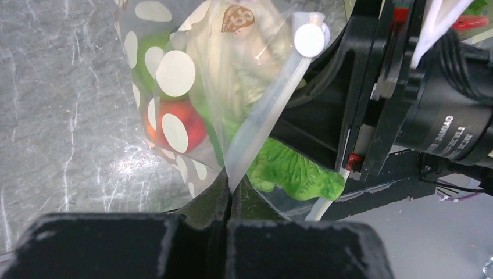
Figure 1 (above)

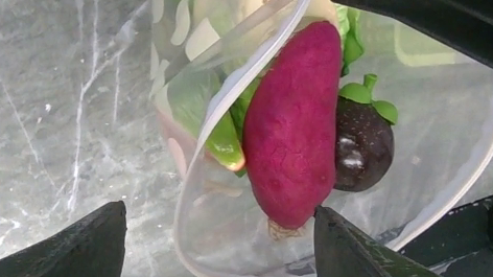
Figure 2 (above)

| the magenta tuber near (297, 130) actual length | 4.0 inches |
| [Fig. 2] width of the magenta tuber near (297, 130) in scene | 1.9 inches |
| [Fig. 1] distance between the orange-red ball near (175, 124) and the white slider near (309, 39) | 4.1 inches |
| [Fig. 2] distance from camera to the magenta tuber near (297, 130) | 9.0 inches |
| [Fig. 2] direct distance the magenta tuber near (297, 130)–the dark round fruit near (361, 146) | 2.6 inches |
